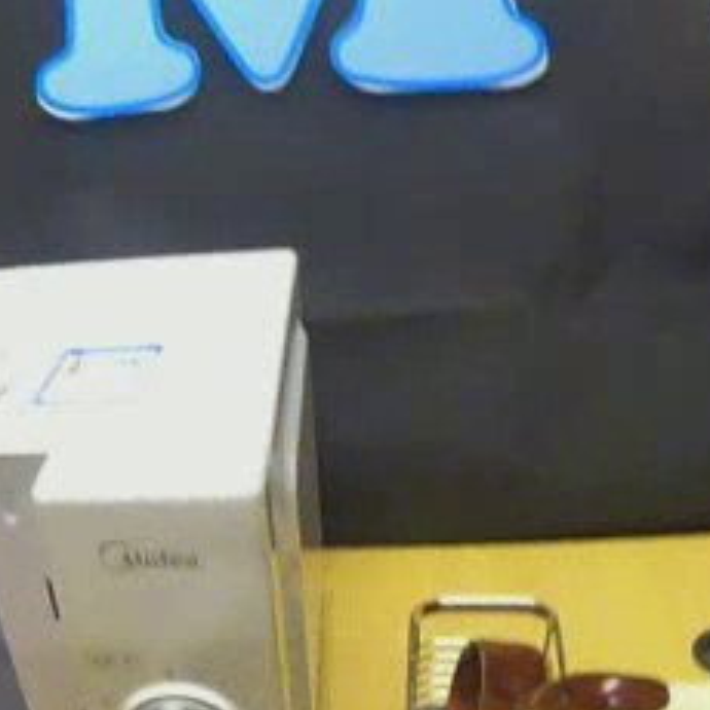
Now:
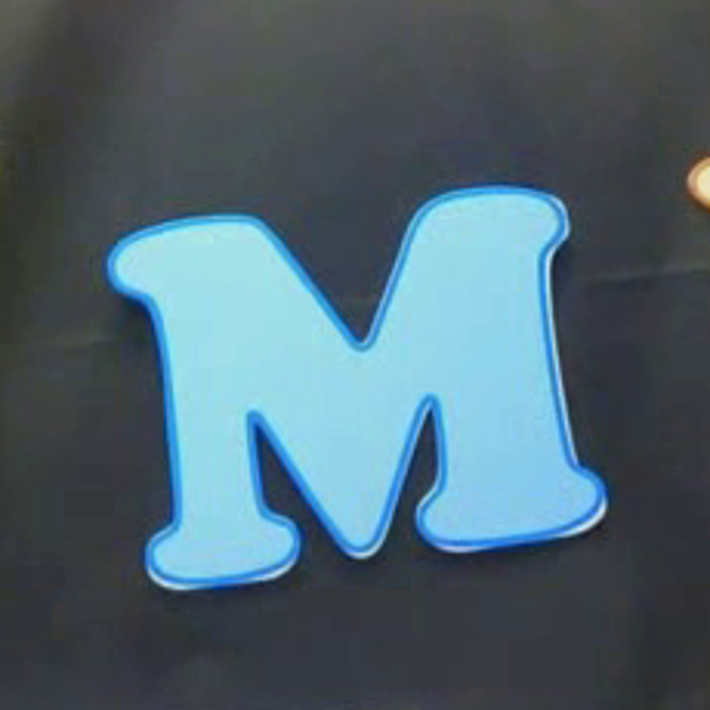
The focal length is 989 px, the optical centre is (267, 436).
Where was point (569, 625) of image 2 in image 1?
[498, 191]
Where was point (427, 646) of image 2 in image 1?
[340, 199]
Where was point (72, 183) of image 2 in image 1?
out of view
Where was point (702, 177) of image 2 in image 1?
out of view
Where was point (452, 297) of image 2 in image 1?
out of view
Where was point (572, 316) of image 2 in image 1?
out of view
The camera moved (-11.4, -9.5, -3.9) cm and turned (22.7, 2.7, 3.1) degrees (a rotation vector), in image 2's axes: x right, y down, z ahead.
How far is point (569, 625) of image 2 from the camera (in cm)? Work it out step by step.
Same point in image 1: (498, 191)
Lens distortion: too large to triangulate
Depth ≈ 74.2 cm
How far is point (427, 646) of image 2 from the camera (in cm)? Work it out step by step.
Same point in image 1: (340, 199)
Lens distortion: too large to triangulate
Depth ≈ 74.3 cm
